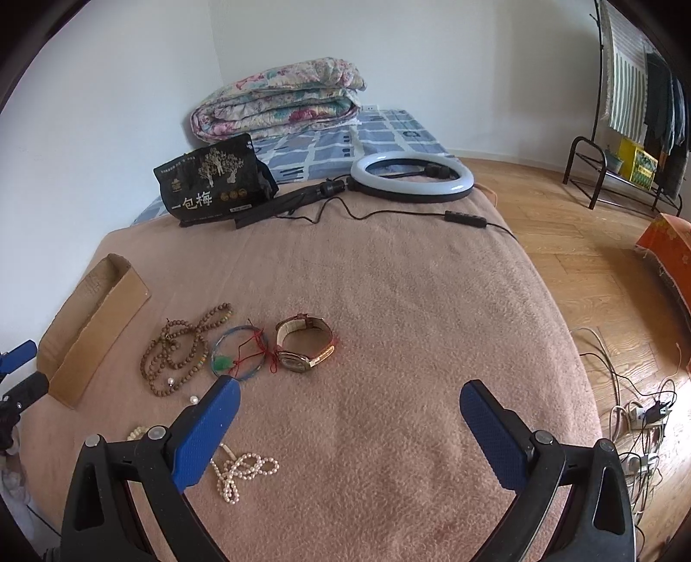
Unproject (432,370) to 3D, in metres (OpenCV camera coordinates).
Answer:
(0.078, 0.065, 0.232)

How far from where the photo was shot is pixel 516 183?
1.165m

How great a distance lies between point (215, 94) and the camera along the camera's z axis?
75.0 cm

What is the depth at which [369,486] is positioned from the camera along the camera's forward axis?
0.561 feet

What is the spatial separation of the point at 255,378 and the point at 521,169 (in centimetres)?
186.9

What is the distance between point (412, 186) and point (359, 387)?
1.118ft

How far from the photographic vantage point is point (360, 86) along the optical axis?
79.6 cm

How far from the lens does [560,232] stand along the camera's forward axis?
85.8 centimetres

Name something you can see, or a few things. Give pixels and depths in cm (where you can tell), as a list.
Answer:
- pearl strand (242, 471)
- watch (304, 344): 26.6 cm

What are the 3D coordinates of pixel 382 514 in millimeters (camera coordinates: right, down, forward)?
(27, 164, 154)

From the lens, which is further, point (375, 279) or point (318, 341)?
point (375, 279)

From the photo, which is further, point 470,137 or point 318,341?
point 470,137

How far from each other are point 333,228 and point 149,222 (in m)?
0.529

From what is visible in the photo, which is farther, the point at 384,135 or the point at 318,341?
the point at 384,135

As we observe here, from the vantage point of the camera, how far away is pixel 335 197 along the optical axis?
1.469ft

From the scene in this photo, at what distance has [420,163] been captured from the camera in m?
0.558

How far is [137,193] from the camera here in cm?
64.9

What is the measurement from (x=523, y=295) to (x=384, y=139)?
0.731 m
